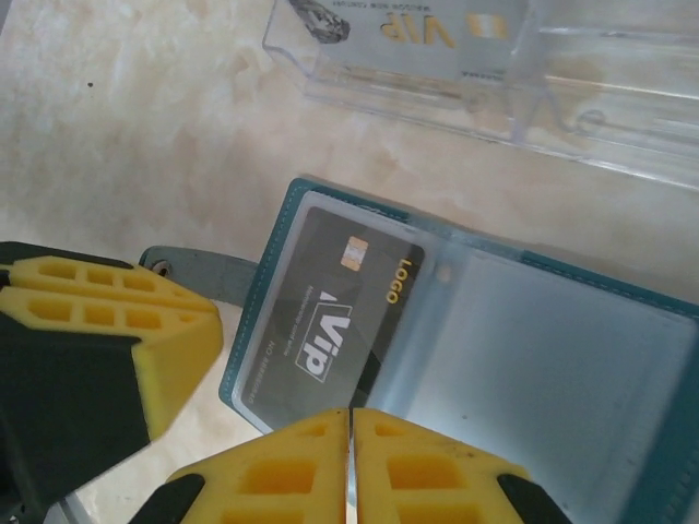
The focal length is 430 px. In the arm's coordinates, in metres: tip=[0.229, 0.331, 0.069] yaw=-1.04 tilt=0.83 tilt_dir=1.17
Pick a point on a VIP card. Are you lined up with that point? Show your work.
VIP card: pixel (382, 28)
Going straight down, the gripper lands at: (436, 403)
Error right in the image ~ -0.005 m
Error up in the image ~ 0.121 m
Image right, in the arm's axes = (cos(yaw), sin(yaw)) = (cos(-1.04), sin(-1.04)) = (0.506, -0.862)
Image up, in the arm's axes = (-sin(yaw), cos(yaw)) = (0.862, 0.506)
Move = error right * image right + error up * image up = -0.005 * (0.506, -0.862) + 0.121 * (0.862, 0.506) = (0.102, 0.066) m
Goal = tip + move = (0.229, 0.331) + (0.102, 0.066) = (0.331, 0.397) m
Distance to move = sqrt(0.102**2 + 0.066**2) = 0.121 m
Lined up (within 0.02 m)? 0.121 >= 0.02, so no
